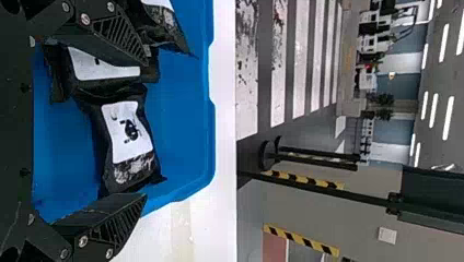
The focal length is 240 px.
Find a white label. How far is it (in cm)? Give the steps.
Position in the image: (130, 141)
Edge pixels: (121, 101), (133, 157)
Size in pixels = sqrt((133 - 121)**2 + (157 - 101)**2) = 57 px
Actual size ~ 6.4 cm
Distance from the camera = focal length * actual size / size in pixels = 240 * 6.4 / 57 = 26.9 cm
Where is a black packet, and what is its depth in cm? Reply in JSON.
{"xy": [113, 106], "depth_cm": 25.2}
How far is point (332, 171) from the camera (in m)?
2.487
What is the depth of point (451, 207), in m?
1.201
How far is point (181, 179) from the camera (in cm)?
32.8
